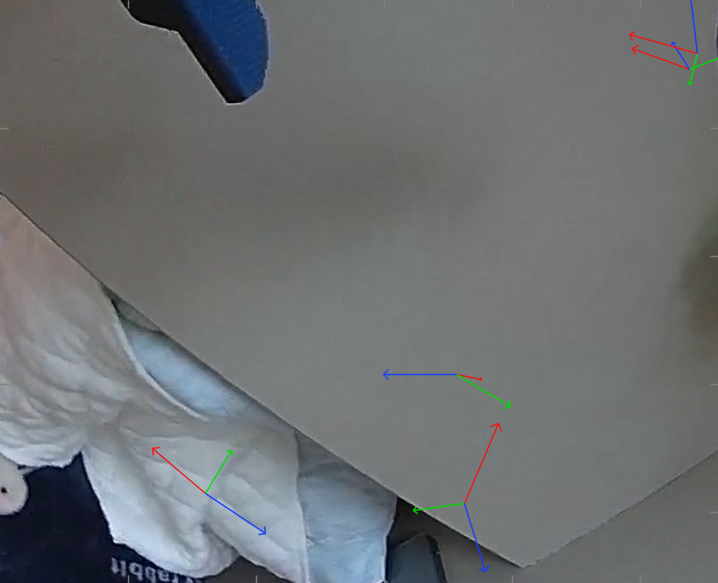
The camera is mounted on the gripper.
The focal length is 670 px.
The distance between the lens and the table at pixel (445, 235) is 0.191 m.
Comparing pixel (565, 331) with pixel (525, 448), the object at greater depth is pixel (525, 448).
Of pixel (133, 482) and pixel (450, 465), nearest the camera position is pixel (450, 465).
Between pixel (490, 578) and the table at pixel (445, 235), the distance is 0.209 m.
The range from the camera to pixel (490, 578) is 0.315 m.
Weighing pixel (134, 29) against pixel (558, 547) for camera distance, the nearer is pixel (134, 29).
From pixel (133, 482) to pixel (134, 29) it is 0.243 m.
